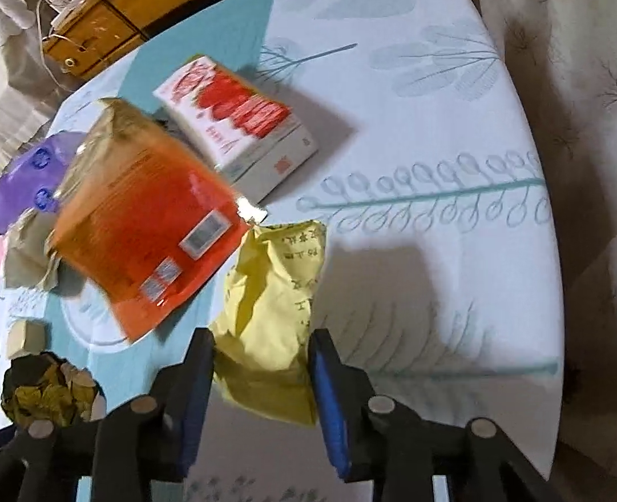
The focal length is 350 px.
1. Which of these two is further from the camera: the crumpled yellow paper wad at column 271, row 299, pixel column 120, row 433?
crumpled yellow paper wad at column 271, row 299
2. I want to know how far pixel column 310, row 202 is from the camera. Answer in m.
0.193
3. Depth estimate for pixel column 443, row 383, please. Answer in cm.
13.5
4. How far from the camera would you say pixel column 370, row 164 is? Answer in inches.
7.3
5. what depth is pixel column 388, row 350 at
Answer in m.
0.150
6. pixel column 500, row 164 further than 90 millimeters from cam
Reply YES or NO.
YES
